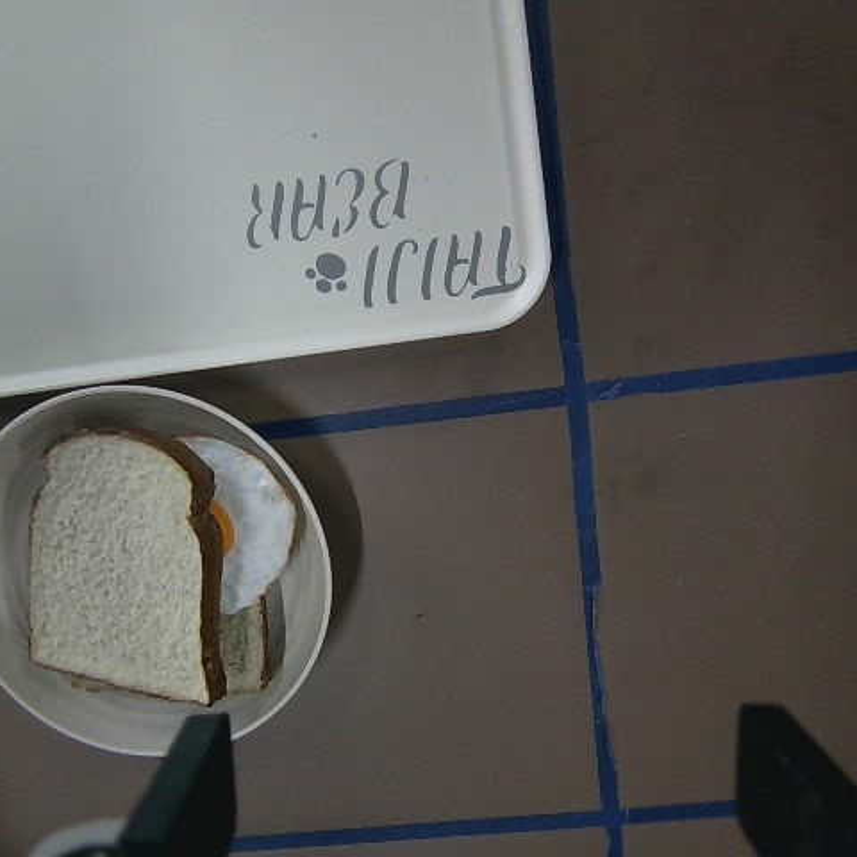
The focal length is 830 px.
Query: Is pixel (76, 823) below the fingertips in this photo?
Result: Yes.
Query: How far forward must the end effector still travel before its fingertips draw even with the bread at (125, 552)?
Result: Approx. 24 centimetres.
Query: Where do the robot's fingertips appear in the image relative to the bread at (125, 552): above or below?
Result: Below.
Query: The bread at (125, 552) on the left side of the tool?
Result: Yes.
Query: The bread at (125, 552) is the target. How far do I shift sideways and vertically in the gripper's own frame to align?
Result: 15 centimetres left; 3 centimetres down.
